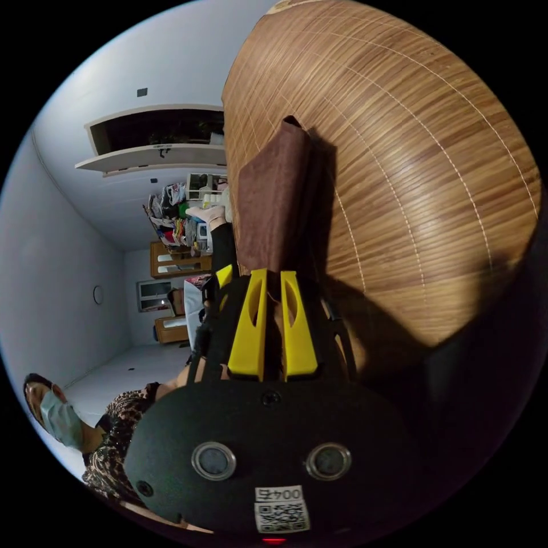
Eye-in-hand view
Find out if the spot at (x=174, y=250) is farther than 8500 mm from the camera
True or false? false
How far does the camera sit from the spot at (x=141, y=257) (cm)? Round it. I'd estimate 468 cm.
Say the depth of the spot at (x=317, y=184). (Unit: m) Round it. I'd estimate 0.19 m.
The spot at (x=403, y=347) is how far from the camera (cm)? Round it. Maybe 13 cm.
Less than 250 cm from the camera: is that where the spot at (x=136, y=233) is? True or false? false
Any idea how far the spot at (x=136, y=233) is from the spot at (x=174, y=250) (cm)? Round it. My estimate is 142 cm.
